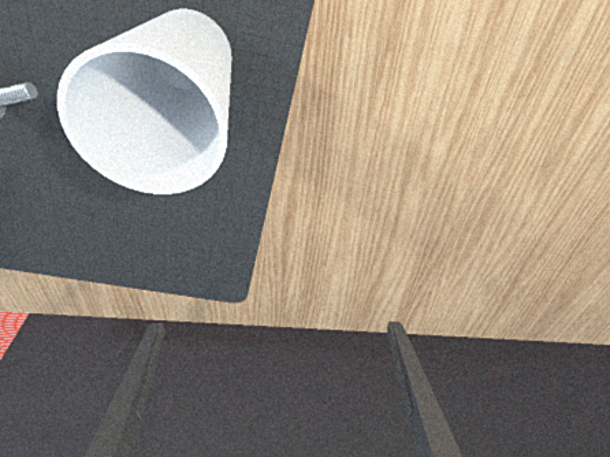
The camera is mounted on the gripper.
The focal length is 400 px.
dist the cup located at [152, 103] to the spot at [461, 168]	21 centimeters
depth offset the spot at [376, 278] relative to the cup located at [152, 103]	15 centimeters
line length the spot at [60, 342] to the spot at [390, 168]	65 centimeters
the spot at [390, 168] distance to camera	29 centimeters
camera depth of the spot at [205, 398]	62 centimeters
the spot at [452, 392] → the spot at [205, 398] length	39 centimeters
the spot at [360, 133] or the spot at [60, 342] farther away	the spot at [60, 342]
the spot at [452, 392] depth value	67 centimeters
